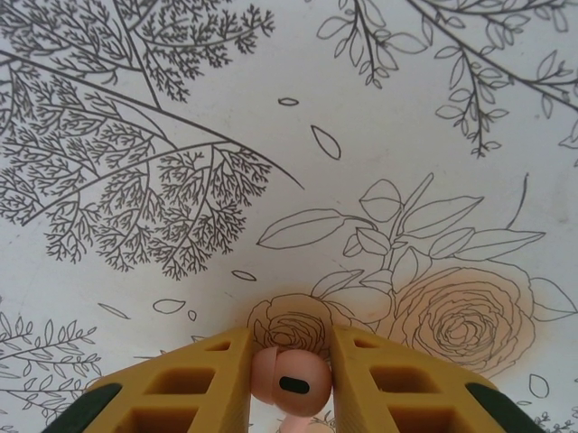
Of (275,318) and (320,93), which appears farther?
(275,318)

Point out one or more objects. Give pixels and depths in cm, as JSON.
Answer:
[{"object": "small orange-pink plastic earbud", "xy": [291, 381], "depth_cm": 8.5}]

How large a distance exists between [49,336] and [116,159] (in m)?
0.057

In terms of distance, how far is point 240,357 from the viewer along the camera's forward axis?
2.93 inches

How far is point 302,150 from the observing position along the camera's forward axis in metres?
0.075

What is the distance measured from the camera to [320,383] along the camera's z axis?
0.279 feet

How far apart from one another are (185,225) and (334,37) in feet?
0.167

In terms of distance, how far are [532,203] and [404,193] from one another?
1.11 inches

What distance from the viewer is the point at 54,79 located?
7.1cm

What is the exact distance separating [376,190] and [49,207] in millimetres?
75

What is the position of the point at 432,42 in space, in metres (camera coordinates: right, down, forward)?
(0.026, -0.032, 0.066)

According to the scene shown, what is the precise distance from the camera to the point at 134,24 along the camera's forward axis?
6.7 cm

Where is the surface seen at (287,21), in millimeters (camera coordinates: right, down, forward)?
(0, -36, 65)

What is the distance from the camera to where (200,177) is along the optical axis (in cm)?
7.8

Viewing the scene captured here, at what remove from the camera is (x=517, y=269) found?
0.272 ft

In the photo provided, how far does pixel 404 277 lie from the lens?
0.085m

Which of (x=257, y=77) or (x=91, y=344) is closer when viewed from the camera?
(x=257, y=77)
